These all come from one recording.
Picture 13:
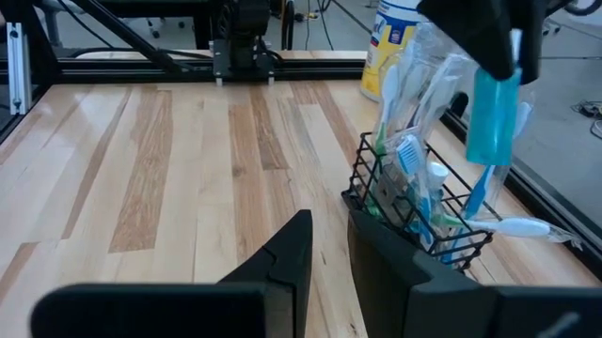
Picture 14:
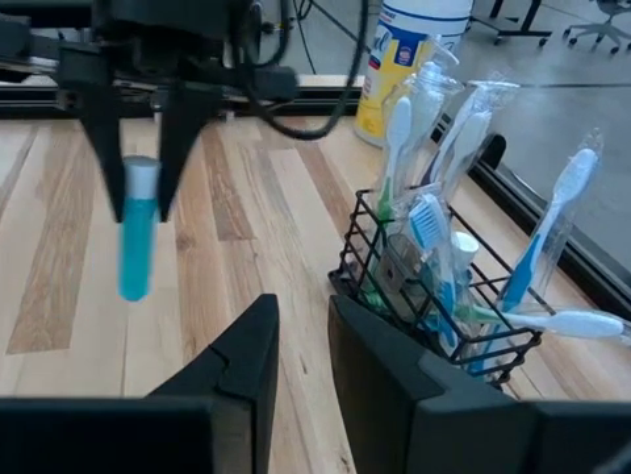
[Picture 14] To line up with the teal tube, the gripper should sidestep left.
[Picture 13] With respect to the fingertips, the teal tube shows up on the right side of the frame.
